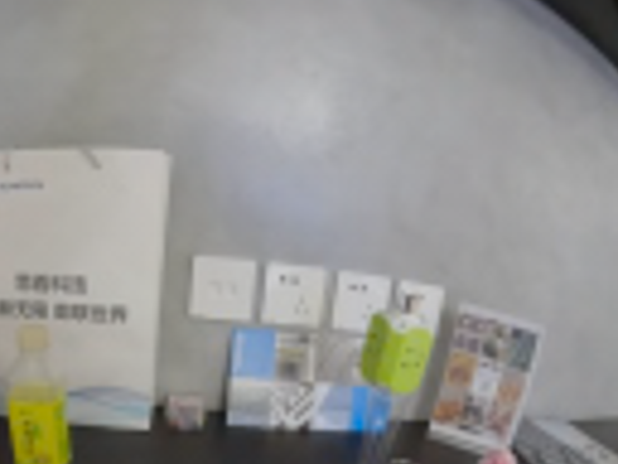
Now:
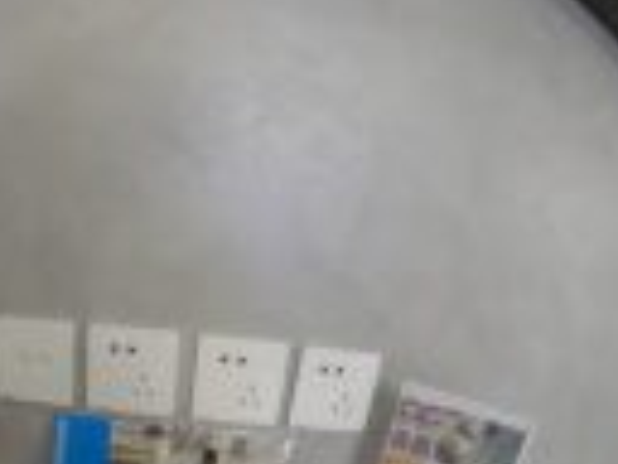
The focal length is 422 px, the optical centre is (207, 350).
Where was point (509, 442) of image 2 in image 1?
[528, 341]
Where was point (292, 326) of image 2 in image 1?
[390, 266]
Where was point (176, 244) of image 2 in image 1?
[322, 212]
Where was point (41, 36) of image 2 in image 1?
[218, 58]
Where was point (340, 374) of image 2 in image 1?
[420, 300]
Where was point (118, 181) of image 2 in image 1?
[285, 168]
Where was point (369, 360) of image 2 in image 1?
[436, 291]
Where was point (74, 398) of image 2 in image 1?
[252, 316]
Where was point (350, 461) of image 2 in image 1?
[426, 364]
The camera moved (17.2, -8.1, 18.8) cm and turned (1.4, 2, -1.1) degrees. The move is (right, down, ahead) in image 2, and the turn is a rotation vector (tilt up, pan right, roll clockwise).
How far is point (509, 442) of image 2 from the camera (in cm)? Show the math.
Match in image 1: (528, 341)
Lens distortion: too large to triangulate
Depth by eye: about 31.3 cm
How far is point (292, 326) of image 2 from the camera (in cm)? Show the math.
Match in image 1: (390, 266)
Lens distortion: too large to triangulate
Depth by eye: about 39.7 cm
